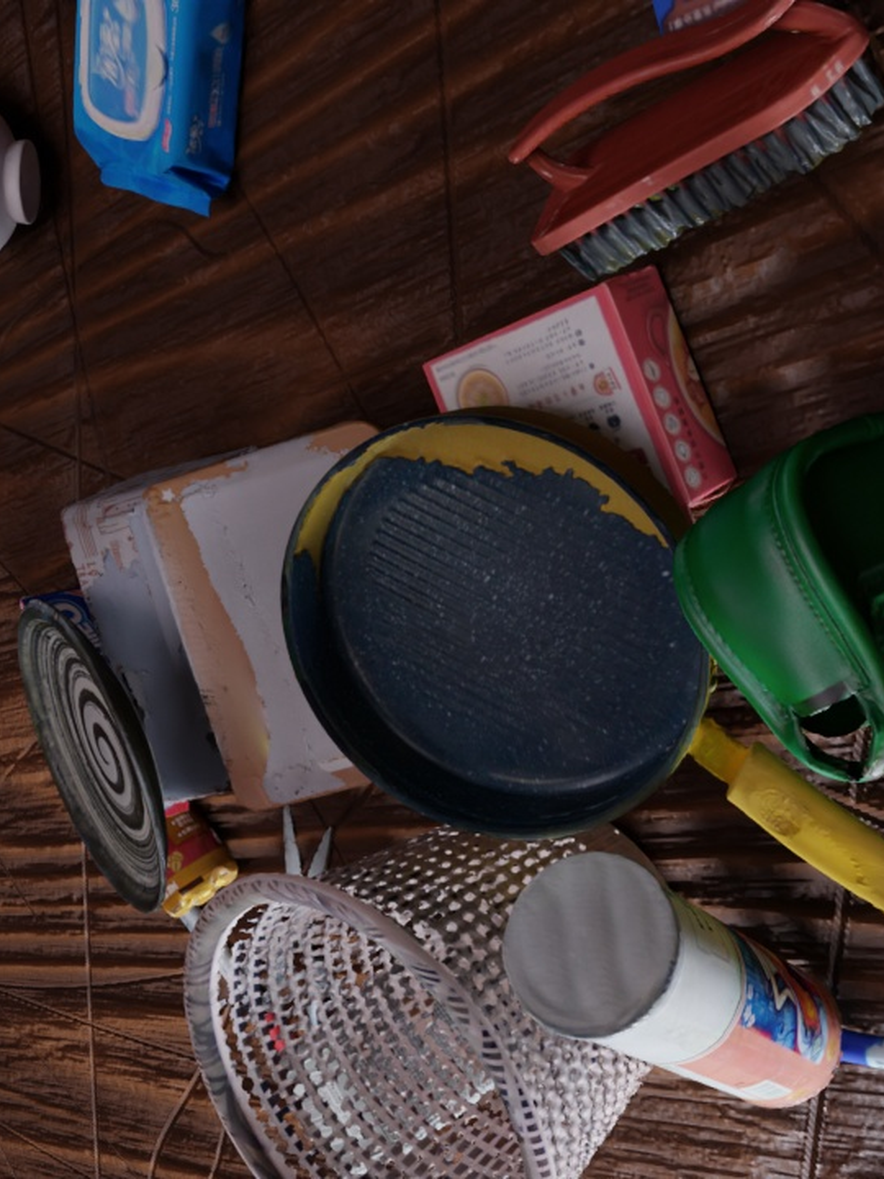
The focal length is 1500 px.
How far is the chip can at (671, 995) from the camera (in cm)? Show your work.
Edge pixels: (519, 894), (817, 1093)
True size across the line of sight ≈ 15.3 cm
Size in pixels = √((817 - 519)² + (1093 - 894)²) = 358 px
Distance = focal length · true size / size in pixels = 1500 · 15.3 / 358 = 64.1 cm
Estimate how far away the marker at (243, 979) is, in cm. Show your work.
Edge pixels: (269, 898), (270, 1059)
True size across the line of sight ≈ 11.4 cm
Size in pixels = √((270 - 269)² + (1059 - 898)²) = 161 px
Distance = focal length · true size / size in pixels = 1500 · 11.4 / 161 = 106.2 cm
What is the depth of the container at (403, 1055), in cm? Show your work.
Edge pixels: (393, 958), (393, 1178)
True size across the line of sight ≈ 12.9 cm
Size in pixels = 1178 - 958 = 220 px
Distance = focal length · true size / size in pixels = 1500 · 12.9 / 220 = 88.0 cm
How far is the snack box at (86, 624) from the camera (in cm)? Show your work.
Edge pixels: (64, 590), (208, 795)
True size across the line of sight ≈ 16.1 cm
Size in pixels = √((208 - 64)² + (795 - 590)²) = 251 px
Distance = focal length · true size / size in pixels = 1500 · 16.1 / 251 = 96.2 cm
